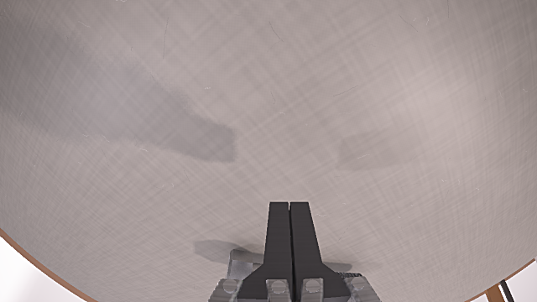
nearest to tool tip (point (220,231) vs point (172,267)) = Point (220,231)
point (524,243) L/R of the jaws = Right
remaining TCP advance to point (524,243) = 3 cm
